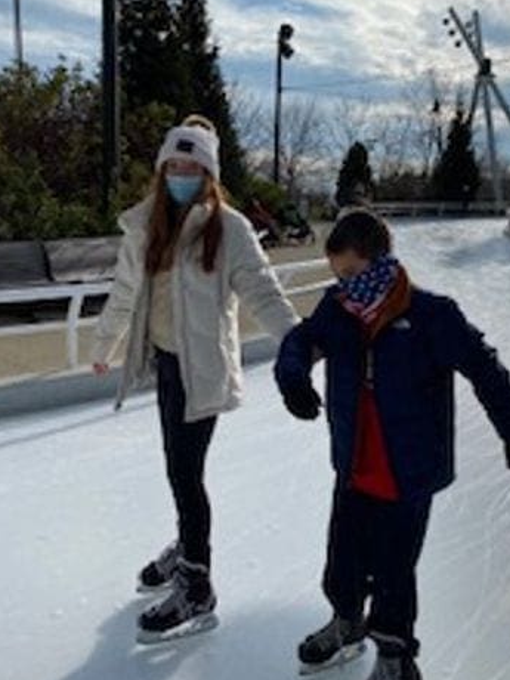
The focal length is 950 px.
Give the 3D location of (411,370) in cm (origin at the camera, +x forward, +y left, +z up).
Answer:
(261, -43, -8)

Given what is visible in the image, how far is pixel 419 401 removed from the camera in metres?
2.64

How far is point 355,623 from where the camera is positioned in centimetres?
312

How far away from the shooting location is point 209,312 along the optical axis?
3.15 m

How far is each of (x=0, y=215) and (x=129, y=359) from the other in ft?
26.9

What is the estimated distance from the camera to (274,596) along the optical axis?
143 inches

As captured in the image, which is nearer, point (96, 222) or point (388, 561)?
point (388, 561)

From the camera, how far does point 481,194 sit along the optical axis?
168 feet

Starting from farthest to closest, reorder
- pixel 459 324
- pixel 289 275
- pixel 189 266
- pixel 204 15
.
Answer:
pixel 204 15 > pixel 289 275 > pixel 189 266 > pixel 459 324

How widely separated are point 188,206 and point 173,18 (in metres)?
19.8

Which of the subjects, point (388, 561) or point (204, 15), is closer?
point (388, 561)

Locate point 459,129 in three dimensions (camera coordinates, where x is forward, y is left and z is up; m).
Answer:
(43.98, -9.46, 9.77)

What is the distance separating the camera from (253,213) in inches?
662

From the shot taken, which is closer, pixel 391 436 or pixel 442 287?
pixel 391 436

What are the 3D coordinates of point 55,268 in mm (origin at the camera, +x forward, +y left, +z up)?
(9495, 1986, 714)

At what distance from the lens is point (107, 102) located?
10.6 m

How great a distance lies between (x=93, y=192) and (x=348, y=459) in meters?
10.1

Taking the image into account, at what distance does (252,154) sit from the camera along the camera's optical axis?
49.7 metres

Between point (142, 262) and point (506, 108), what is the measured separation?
4849 cm

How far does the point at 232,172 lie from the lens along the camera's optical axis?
21.3 metres

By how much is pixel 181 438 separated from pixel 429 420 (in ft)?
2.95

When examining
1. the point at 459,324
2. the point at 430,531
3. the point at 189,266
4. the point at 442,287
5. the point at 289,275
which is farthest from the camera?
the point at 442,287

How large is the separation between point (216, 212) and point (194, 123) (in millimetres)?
356
